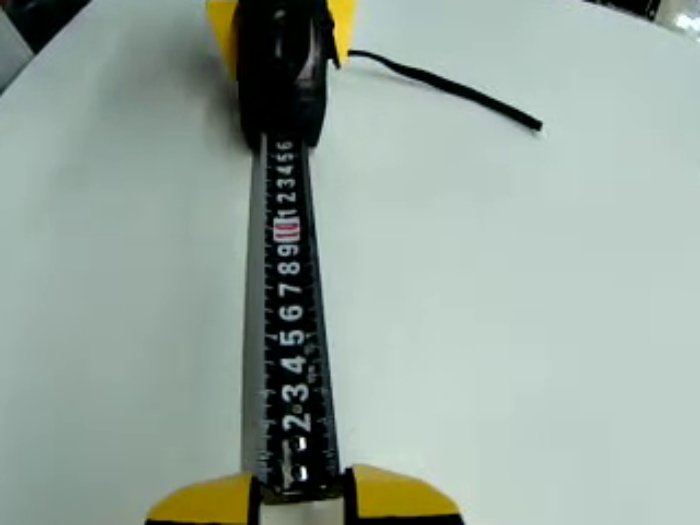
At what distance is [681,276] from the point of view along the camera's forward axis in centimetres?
21.5

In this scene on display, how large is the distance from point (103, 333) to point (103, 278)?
2.8 centimetres

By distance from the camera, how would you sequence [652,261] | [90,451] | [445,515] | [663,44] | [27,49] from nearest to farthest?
[445,515] < [90,451] < [652,261] < [27,49] < [663,44]

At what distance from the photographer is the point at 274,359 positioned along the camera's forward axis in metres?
0.147

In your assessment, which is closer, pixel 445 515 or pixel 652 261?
pixel 445 515

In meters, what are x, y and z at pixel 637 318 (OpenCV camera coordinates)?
(0.140, 0.027, 0.193)

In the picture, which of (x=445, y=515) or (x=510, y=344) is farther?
(x=510, y=344)

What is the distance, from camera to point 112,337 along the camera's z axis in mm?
159

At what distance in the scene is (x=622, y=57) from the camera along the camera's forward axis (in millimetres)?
437

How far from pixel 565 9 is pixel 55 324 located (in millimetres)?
683

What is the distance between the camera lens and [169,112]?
25.8 cm

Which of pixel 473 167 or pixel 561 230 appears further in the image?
pixel 473 167

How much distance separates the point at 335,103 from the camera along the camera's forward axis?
0.278 metres

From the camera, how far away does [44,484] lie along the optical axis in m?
0.118

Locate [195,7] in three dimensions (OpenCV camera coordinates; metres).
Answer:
(-0.147, -0.250, 0.387)

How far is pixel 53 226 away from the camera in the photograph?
0.627 ft

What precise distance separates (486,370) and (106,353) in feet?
0.473

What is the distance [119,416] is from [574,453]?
165mm

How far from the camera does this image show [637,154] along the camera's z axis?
0.292 meters

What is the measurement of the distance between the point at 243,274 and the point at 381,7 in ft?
1.165

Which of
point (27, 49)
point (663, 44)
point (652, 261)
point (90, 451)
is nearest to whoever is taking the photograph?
point (90, 451)

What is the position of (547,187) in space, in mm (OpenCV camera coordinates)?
(115, -43, 248)

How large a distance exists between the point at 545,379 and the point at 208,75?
0.277 meters
